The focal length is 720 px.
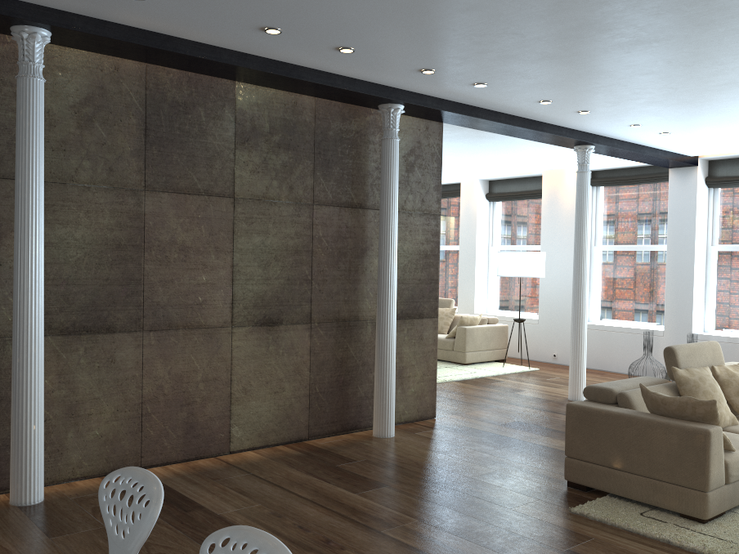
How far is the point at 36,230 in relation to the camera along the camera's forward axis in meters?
4.41

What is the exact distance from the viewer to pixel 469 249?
12.7 metres

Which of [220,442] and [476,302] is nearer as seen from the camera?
[220,442]

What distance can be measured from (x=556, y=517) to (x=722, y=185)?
682cm

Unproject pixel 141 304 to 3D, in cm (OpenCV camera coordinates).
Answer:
(-162, 20, 517)

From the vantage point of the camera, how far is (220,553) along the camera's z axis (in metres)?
1.88

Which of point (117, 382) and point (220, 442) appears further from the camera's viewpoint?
point (220, 442)

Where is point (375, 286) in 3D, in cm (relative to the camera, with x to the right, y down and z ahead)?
(6, 9, 659)

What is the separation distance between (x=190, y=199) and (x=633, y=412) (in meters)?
3.45

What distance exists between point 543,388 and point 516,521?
488cm

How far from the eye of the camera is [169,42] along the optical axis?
4797mm

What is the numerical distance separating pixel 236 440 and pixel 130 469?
336 centimetres

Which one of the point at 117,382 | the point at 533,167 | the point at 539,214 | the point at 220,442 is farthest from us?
the point at 539,214

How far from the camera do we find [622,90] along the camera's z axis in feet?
19.7

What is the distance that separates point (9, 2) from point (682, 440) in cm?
472

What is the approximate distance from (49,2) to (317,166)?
8.08 ft

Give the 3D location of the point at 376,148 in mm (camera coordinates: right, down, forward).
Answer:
(63, -1160, 6543)

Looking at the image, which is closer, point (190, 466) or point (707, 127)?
point (190, 466)

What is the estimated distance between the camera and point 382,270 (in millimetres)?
6304

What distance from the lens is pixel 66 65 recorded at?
15.7 feet

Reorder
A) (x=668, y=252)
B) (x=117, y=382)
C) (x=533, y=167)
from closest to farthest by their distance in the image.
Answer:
1. (x=117, y=382)
2. (x=668, y=252)
3. (x=533, y=167)

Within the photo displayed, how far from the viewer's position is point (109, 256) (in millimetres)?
5009

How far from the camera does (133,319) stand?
5133 mm
